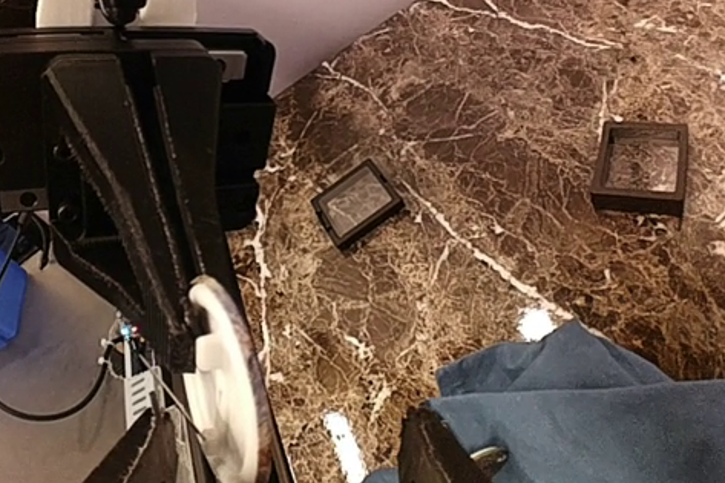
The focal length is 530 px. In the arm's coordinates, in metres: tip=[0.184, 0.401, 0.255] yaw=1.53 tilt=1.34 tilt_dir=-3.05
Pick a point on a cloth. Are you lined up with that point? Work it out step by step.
Cloth: at (620, 448)
Spot straight below the gripper: (290, 433)
Error right in the image ~ 0.075 m
Error up in the image ~ 0.018 m, after correcting for the viewing angle (in raw pixels, the point is below the landing spot)
Image right, in the arm's axes = (cos(yaw), sin(yaw)) = (cos(1.53), sin(1.53)) = (0.041, 0.999)
Image up, in the arm's axes = (-sin(yaw), cos(yaw)) = (-0.999, 0.041)
Move = error right * image right + error up * image up = 0.075 * (0.041, 0.999) + 0.018 * (-0.999, 0.041) = (-0.015, 0.076) m
New position = tip + move = (0.184, 0.401) + (-0.015, 0.076) = (0.169, 0.477) m
Length of the move = sqrt((-0.015)**2 + 0.076**2) = 0.077 m
Lined up (within 0.02 m)? 0.077 >= 0.02, so no
